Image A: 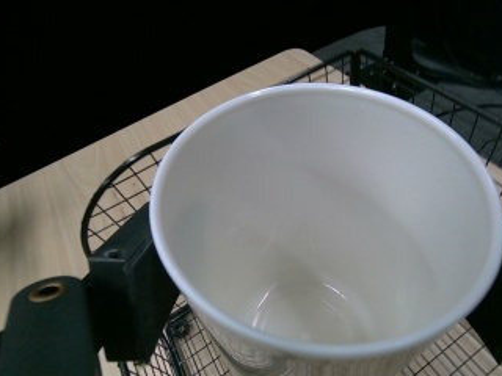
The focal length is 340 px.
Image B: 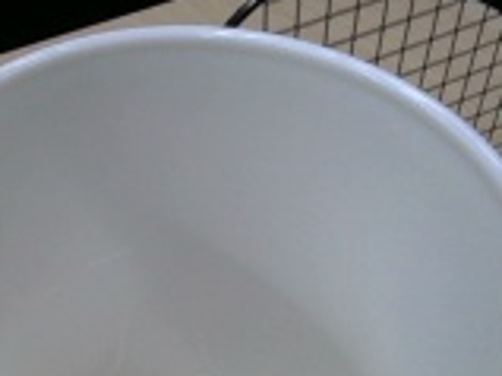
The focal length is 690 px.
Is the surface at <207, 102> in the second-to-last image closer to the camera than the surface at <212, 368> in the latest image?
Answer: No
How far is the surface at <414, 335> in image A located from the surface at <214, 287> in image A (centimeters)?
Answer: 5.9 centimeters
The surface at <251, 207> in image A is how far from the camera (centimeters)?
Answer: 9.7 centimeters
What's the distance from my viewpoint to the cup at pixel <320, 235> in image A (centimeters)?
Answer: 11.1 centimeters
